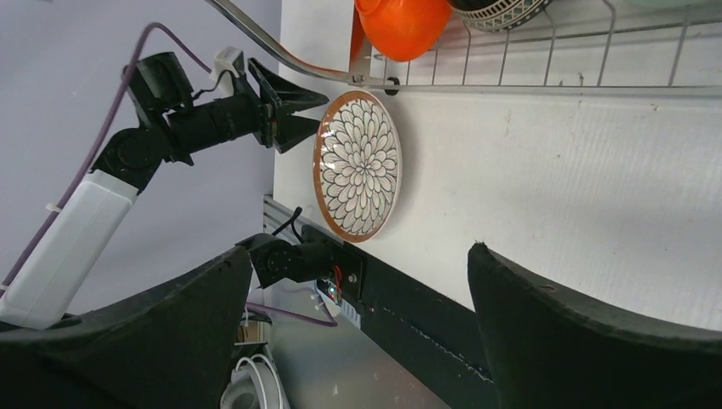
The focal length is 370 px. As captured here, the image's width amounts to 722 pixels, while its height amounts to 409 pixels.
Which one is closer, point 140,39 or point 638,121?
point 638,121

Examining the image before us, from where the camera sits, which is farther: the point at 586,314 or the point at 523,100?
the point at 523,100

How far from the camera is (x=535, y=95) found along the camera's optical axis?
1.059 ft

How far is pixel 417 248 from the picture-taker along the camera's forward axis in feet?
1.49

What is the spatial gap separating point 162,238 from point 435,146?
2.012ft

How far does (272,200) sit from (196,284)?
2.427ft

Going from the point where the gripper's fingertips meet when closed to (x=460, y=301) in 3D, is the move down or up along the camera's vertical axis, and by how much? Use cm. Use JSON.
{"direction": "down", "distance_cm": 8.5}

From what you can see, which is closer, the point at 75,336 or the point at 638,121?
the point at 75,336

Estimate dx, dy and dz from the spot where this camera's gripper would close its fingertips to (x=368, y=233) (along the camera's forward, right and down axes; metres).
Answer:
(0.335, 0.009, 0.015)

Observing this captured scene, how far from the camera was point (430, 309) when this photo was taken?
442 mm

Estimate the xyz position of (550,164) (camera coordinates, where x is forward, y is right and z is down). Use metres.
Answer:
(0.315, 0.162, -0.038)

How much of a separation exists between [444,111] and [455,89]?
25 mm

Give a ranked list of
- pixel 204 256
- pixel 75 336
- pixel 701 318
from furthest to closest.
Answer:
pixel 204 256, pixel 701 318, pixel 75 336

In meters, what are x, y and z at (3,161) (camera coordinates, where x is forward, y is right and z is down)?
(0.587, -0.577, -0.075)

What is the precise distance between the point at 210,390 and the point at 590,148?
0.31 metres

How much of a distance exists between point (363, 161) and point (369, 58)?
0.465ft

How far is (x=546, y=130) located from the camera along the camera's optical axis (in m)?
0.32

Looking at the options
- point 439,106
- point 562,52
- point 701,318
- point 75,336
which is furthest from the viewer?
point 439,106

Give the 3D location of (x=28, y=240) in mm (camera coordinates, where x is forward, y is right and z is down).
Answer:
(629, -577, 57)

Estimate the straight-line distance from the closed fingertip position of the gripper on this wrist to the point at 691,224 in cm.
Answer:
23.9

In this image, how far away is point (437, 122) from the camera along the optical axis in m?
0.42

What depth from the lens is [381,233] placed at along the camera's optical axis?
1.677ft

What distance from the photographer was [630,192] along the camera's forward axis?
0.27m

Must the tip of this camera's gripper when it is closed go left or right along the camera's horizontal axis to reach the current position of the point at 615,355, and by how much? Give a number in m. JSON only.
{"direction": "right", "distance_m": 0.044}

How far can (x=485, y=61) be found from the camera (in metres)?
0.36

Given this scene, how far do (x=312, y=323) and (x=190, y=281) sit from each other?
61.6 cm

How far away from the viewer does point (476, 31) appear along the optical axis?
364 mm
